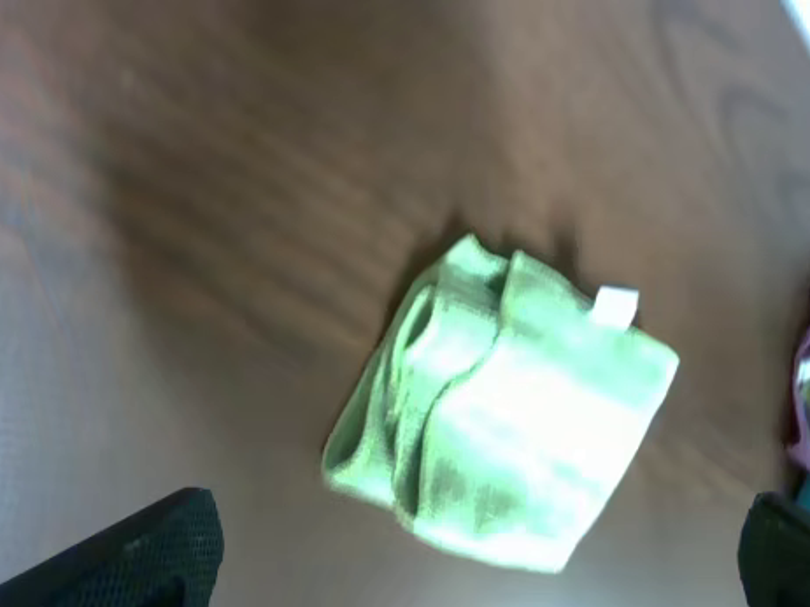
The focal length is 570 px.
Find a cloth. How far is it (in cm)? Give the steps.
Pixel: (507, 400)
Opposite edges: (425, 541), (570, 287)
Span in the image = sqrt((570 - 425)**2 + (541 - 287)**2) = 292 px
Physical span ~ 12.6 cm
Distance = focal length * physical span / span in the image = 570 * 12.6 / 292 = 24.6 cm
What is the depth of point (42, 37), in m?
0.16
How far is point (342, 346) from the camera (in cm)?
23.0
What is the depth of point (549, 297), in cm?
25.2
